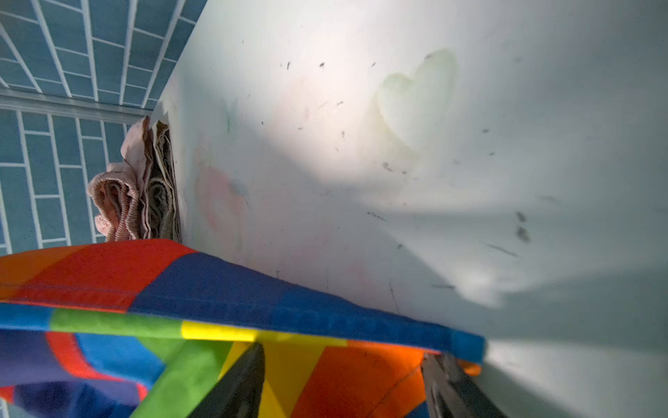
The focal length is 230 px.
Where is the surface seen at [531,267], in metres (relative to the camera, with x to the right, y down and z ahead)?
(0.058, 0.014, 0.071)

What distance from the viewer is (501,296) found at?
0.255ft

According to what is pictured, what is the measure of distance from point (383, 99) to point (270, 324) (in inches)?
3.87

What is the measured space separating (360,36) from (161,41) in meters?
0.385

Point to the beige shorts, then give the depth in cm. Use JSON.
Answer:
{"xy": [162, 195], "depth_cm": 42.7}

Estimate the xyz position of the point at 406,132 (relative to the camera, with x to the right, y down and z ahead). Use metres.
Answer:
(0.028, -0.032, 0.096)

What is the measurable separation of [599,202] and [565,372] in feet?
0.153

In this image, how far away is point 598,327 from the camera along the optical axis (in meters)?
0.062

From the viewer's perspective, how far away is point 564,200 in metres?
0.065

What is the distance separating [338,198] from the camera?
0.128m

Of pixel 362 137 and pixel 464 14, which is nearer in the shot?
pixel 464 14

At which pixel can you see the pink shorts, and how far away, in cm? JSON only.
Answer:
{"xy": [116, 195], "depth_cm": 39.8}

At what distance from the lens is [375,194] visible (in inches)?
4.33

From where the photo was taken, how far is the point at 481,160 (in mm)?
78

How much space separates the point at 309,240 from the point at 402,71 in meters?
0.099

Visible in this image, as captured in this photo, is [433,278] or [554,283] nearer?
[554,283]

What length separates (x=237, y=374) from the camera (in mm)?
75

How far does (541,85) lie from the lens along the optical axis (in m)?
0.066
